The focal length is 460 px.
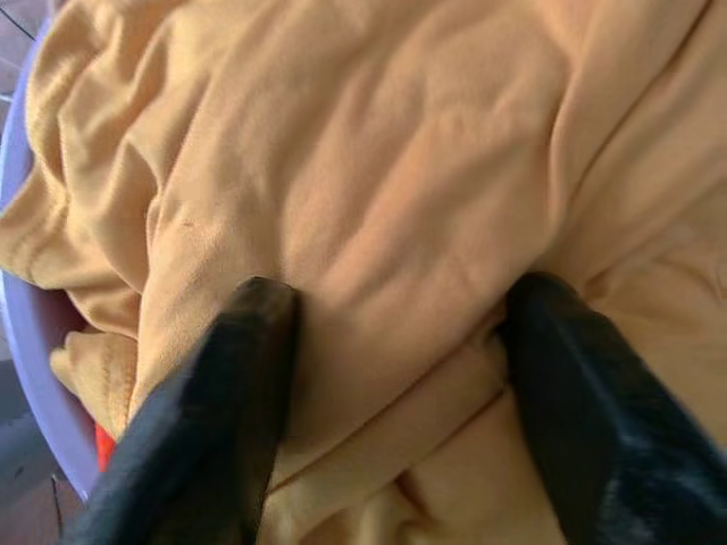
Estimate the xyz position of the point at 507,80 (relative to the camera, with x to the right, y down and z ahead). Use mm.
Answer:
(28, -36, 90)

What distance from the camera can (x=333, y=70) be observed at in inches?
3.96

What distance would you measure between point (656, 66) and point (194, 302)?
0.102 meters

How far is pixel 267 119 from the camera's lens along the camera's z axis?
0.101 m

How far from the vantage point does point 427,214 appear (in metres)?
0.089

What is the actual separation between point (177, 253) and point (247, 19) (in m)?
0.056

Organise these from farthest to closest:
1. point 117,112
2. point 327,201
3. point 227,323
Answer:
1. point 117,112
2. point 327,201
3. point 227,323

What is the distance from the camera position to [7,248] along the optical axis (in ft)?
0.445

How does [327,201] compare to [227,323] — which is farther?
[327,201]

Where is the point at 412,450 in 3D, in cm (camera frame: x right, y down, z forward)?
(1.0, 3.6, 8.8)

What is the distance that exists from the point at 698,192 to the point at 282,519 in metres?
0.101

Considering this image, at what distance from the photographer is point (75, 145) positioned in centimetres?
12.6

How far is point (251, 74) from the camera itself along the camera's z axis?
0.338 feet

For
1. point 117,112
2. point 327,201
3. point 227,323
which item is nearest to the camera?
point 227,323

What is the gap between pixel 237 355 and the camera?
0.069 meters

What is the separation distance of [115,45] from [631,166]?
13.5 centimetres

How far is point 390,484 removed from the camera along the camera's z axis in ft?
0.294

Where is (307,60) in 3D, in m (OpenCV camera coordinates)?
(-0.012, -0.045, 0.101)

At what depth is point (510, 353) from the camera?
0.301 ft

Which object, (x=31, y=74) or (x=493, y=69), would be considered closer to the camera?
(x=493, y=69)

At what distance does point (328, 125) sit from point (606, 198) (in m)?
0.059

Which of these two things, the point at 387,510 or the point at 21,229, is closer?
the point at 387,510
